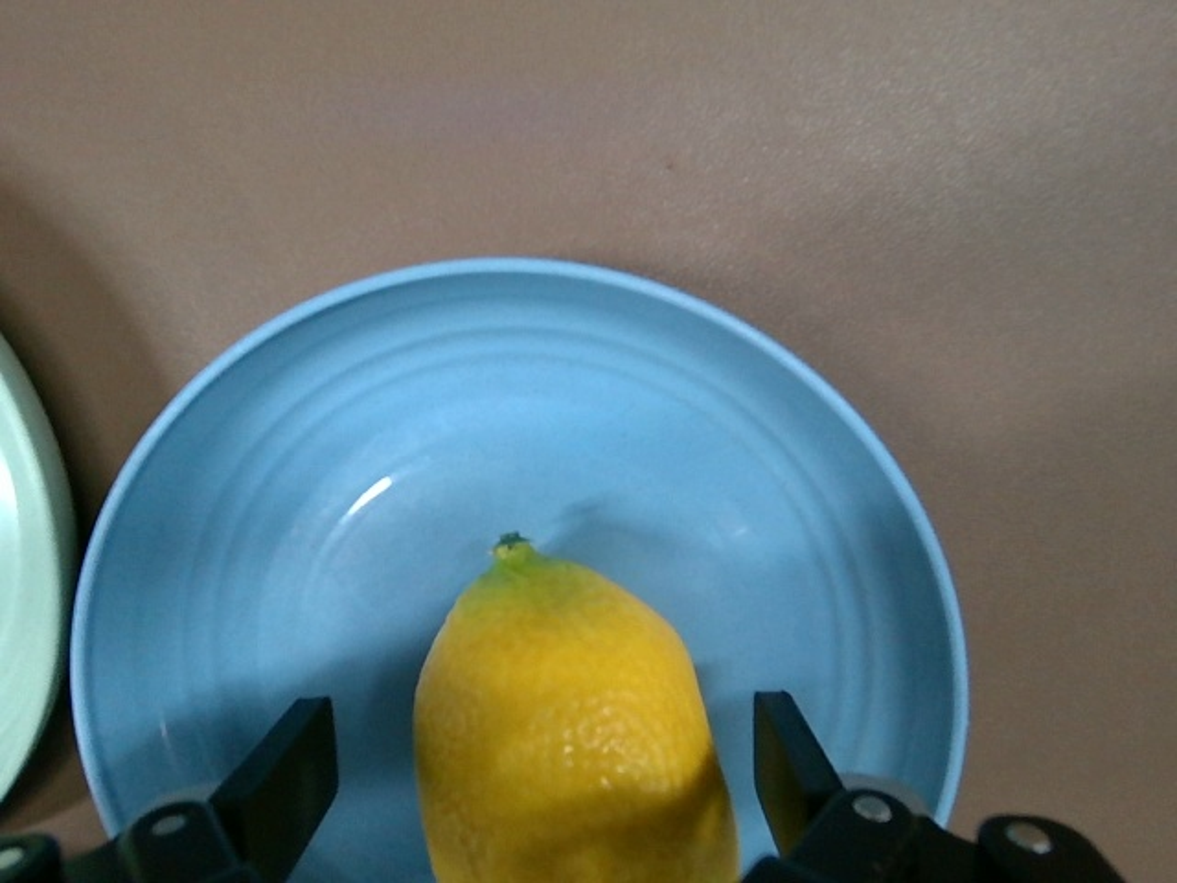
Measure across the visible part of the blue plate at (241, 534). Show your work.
True size ≈ 18.4 cm
Opposite edges: (79, 588), (941, 548)
Size in pixels = √((941 − 79)² + (588 − 548)²) = 863 px
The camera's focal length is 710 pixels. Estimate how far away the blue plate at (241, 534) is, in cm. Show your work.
Depth = focal length × true size ÷ size in pixels = 710 × 18.4 ÷ 863 = 15.1 cm
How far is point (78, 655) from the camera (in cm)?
15.8
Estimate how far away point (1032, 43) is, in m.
0.16
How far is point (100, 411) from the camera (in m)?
0.18
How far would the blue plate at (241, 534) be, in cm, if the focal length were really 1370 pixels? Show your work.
Depth = focal length × true size ÷ size in pixels = 1370 × 18.4 ÷ 863 = 29.2 cm
